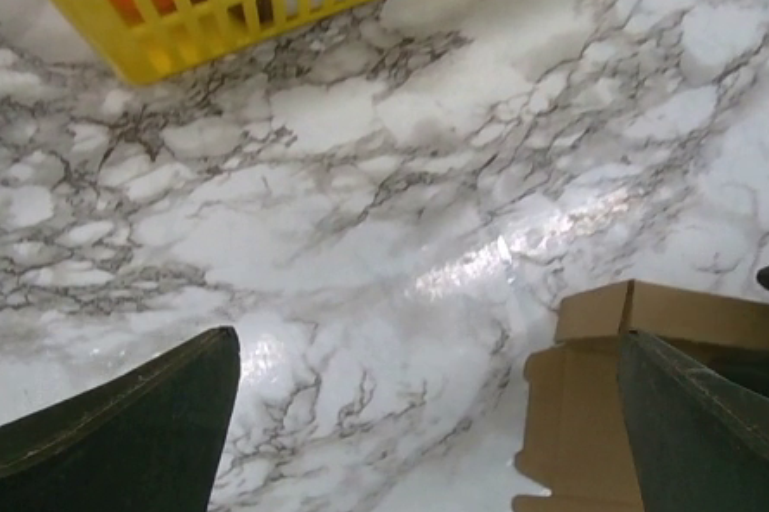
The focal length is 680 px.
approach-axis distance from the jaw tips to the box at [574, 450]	7.4 centimetres
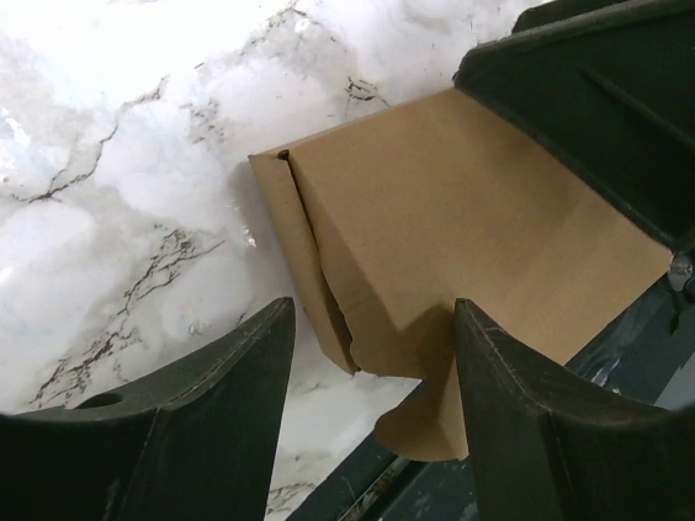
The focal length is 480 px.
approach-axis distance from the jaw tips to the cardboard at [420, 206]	3.0 centimetres
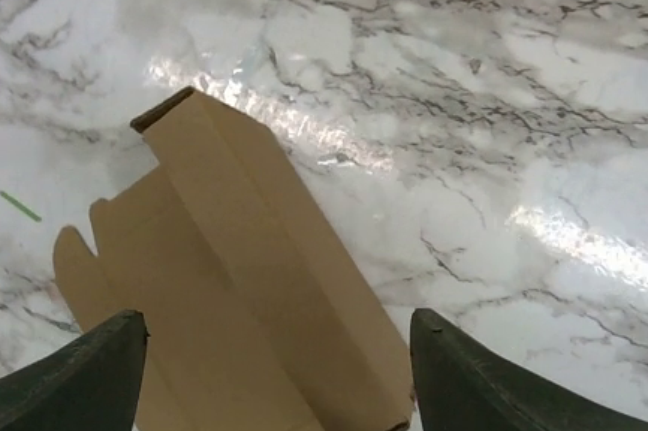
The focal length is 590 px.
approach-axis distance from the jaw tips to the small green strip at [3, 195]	13.5 centimetres
